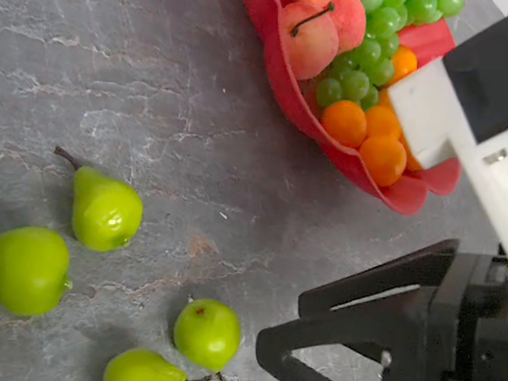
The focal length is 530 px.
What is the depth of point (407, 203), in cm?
33.9
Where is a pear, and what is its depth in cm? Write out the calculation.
Pixel: (107, 203)
Edge pixels: (74, 201), (131, 187)
Size in pixels = √((131 - 74)² + (201 - 187)²) = 59 px
Actual size ≈ 2.3 cm
Depth = focal length · actual size / size in pixels = 530 · 2.3 / 59 = 20.7 cm
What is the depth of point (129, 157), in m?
0.256
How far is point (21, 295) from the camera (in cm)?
18.5
